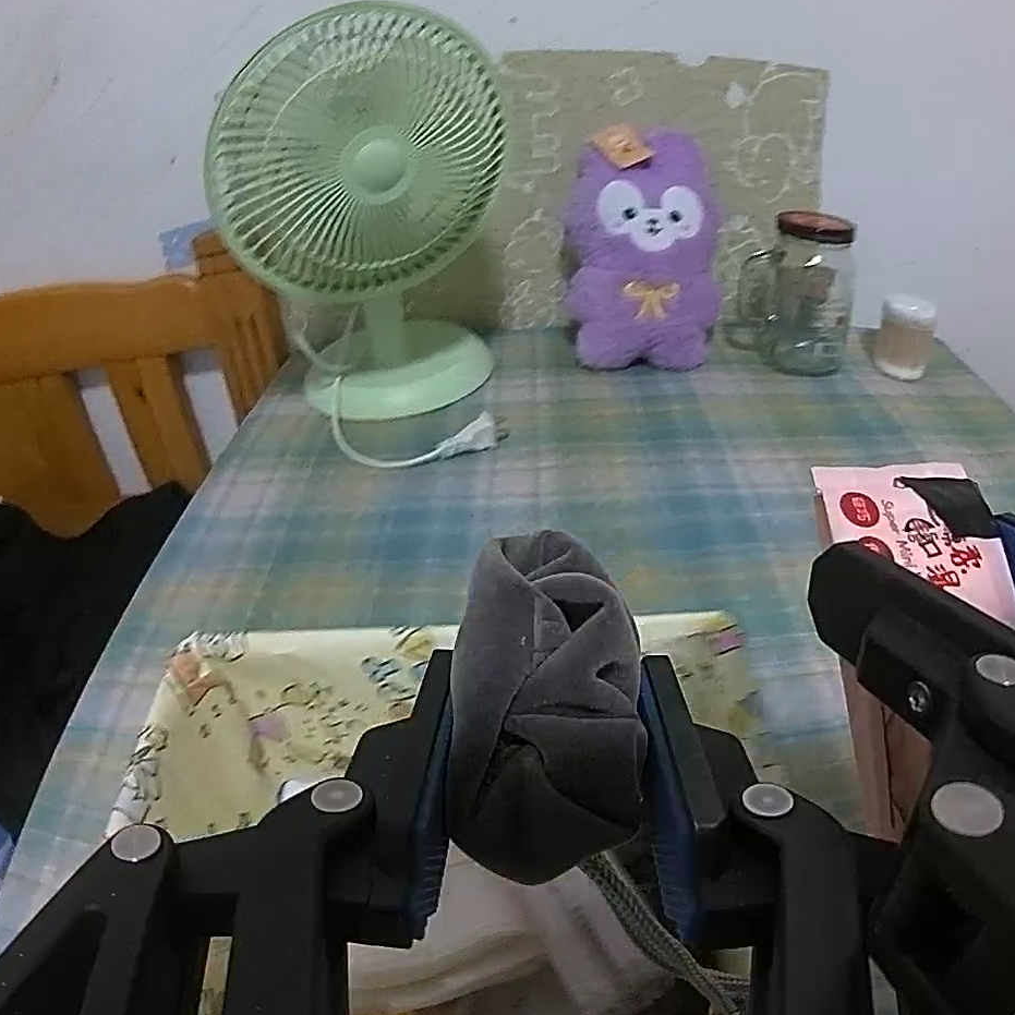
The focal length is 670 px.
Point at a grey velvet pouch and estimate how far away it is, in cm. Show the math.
Pixel: (545, 662)
Opposite edges: (452, 703), (636, 711)
Apparent size = sqrt((636 - 452)^2 + (711 - 703)^2) = 184 px
True size: about 2.8 cm
Depth = focal length * true size / apparent size = 670 * 2.8 / 184 = 10.2 cm
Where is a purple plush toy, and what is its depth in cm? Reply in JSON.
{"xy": [642, 229], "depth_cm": 53.1}
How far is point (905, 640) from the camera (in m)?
0.085
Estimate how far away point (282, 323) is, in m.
0.653
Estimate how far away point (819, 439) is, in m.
0.486
